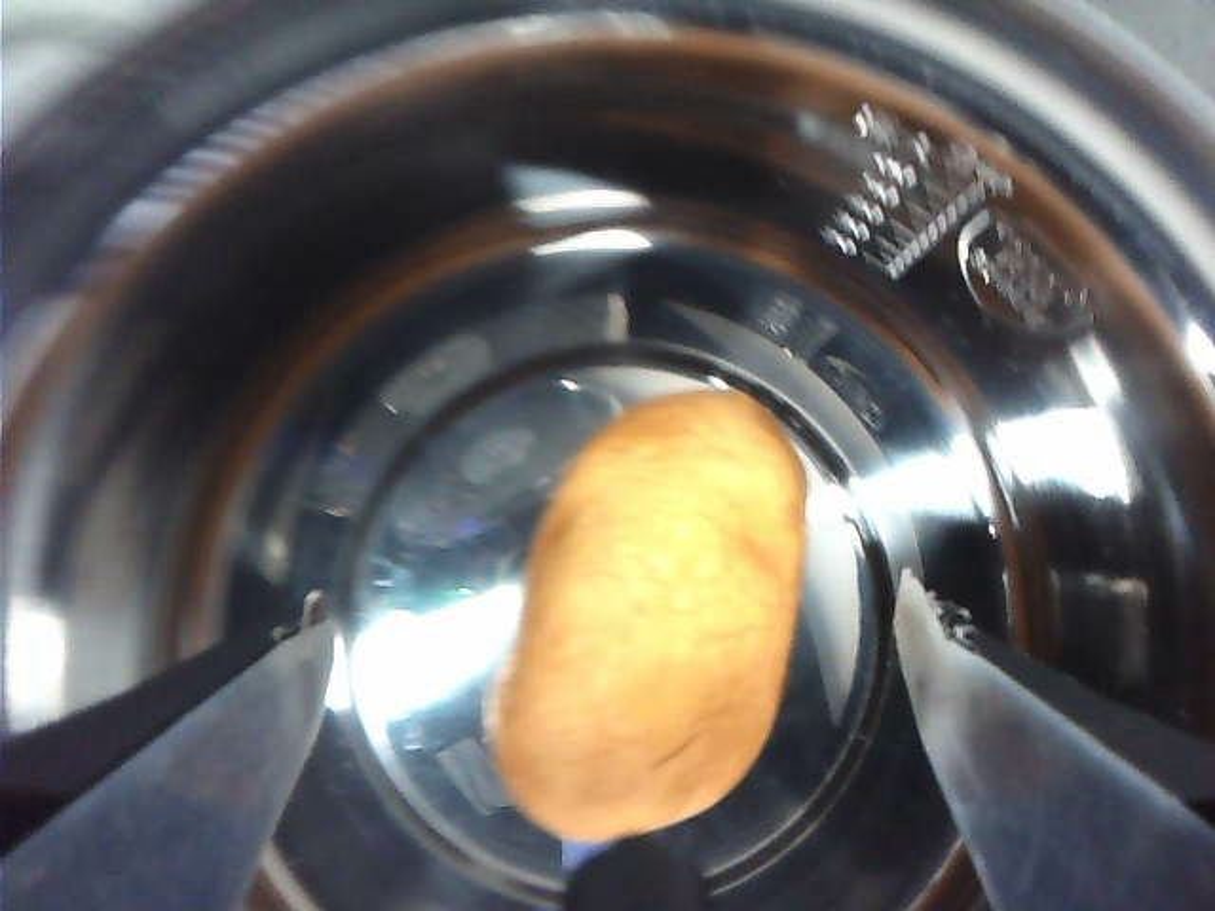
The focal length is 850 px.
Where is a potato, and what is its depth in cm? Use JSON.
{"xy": [655, 608], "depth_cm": 14.1}
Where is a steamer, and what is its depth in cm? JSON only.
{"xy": [988, 439], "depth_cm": 17.8}
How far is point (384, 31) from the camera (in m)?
0.13
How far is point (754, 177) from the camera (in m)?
0.16
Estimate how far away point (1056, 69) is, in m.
0.12
